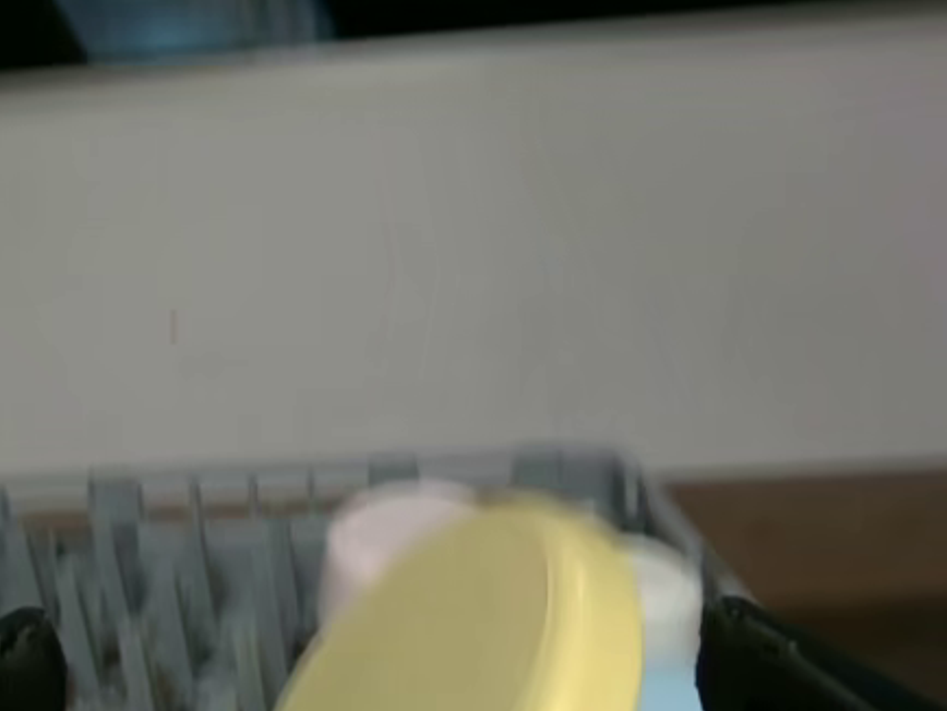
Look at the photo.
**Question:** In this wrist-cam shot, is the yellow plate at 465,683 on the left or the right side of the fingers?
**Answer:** Right

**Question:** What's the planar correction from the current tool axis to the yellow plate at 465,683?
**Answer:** Right by 2.9 centimetres, then down by 10.1 centimetres

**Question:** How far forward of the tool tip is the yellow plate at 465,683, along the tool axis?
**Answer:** 8.2 centimetres

